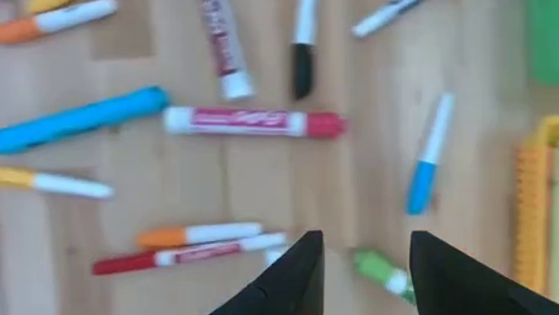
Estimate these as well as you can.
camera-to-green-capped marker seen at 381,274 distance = 10.6 inches.
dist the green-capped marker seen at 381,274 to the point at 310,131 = 4.3 inches.
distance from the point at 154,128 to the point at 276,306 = 10.0 inches.
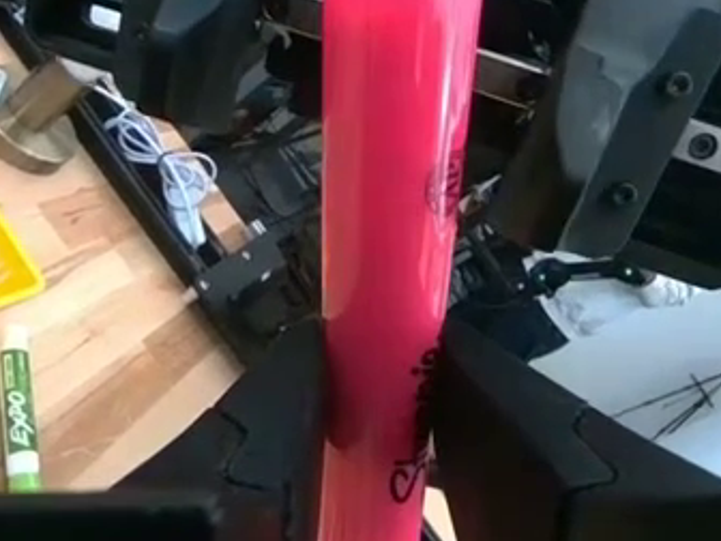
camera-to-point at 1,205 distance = 19.1 inches.
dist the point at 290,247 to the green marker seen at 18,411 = 11.9 inches.
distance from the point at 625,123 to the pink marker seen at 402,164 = 3.1 inches.
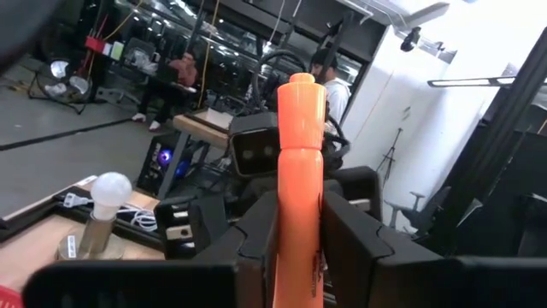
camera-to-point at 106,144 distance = 122.1 inches.
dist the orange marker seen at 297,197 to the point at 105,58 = 183.0 inches.
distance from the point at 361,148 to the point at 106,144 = 138.8 inches.
